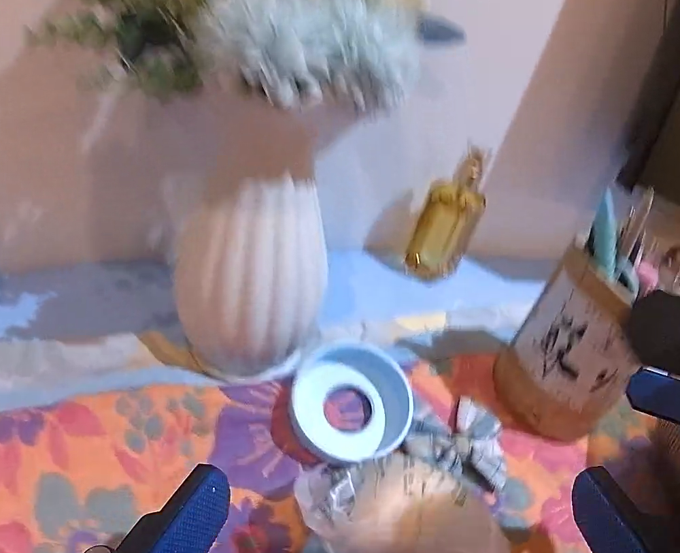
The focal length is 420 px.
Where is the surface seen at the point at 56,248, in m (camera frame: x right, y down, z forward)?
(-0.244, -0.035, 0.300)

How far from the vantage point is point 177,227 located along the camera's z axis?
1.108 feet

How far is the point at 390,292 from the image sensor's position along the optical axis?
14.66 inches

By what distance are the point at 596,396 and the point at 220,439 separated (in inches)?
9.10

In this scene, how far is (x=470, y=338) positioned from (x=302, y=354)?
0.134 metres

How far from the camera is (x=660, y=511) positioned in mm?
203

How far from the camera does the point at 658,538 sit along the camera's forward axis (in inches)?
2.09

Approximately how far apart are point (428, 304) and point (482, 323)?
0.052 metres

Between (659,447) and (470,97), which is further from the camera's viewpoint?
(470,97)

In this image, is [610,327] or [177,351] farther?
[177,351]

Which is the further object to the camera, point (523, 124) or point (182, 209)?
point (523, 124)

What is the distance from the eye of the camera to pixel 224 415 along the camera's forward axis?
0.694 feet

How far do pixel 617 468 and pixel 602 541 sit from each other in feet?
0.772

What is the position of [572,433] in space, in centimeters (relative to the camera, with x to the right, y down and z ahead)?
(16.4, 10.7, 24.7)

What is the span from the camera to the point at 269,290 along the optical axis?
205 mm

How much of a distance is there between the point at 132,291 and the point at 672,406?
35.7 centimetres

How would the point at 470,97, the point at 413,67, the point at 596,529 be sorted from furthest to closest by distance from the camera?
the point at 470,97, the point at 413,67, the point at 596,529

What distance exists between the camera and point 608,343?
207 millimetres

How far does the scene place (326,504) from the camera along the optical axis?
155mm

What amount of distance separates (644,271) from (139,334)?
0.334 m

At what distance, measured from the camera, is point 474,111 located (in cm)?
36.6

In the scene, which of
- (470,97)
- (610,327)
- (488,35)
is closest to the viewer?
(610,327)

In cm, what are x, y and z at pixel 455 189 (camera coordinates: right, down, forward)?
(10.3, -8.1, 36.6)
